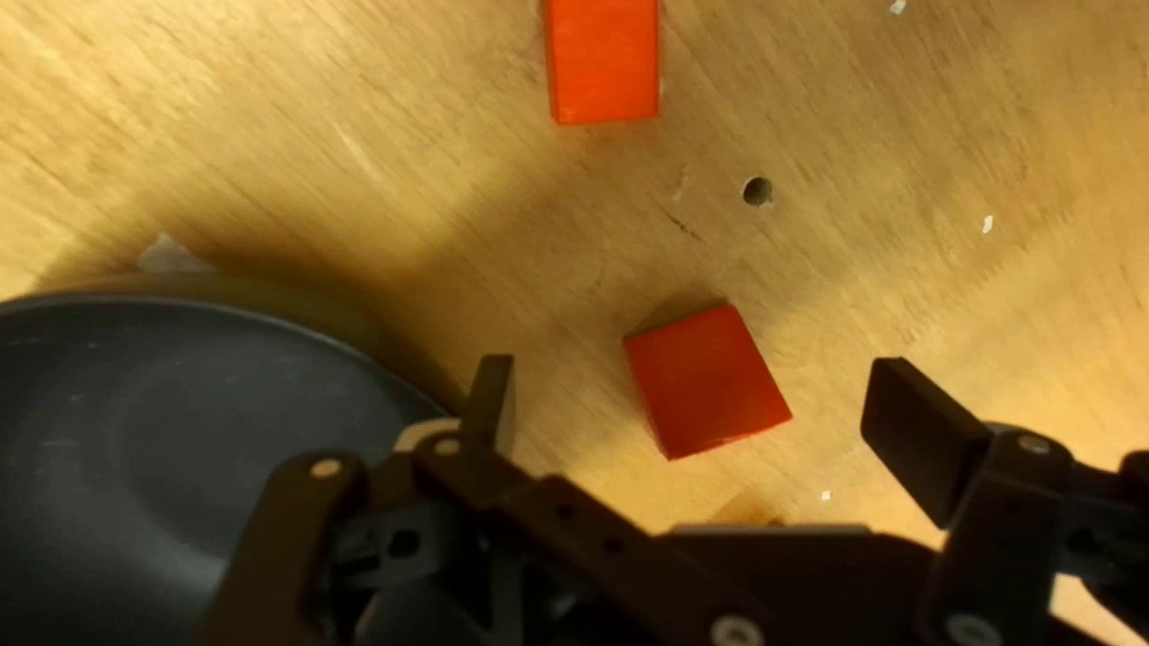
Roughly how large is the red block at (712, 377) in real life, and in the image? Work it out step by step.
Physical size: about 4.0 cm
Endpoints: (644, 402), (763, 360)
Apparent size = sqrt((763 - 644)^2 + (402 - 360)^2) = 126 px
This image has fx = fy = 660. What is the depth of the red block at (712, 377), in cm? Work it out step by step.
Depth = focal length * physical size / apparent size = 660 * 4.0 / 126 = 21.0 cm
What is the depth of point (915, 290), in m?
0.234
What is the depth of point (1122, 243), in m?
0.239
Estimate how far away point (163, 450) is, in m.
0.209
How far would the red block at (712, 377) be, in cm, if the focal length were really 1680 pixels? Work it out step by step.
Depth = focal length * physical size / apparent size = 1680 * 4.0 / 126 = 53.3 cm
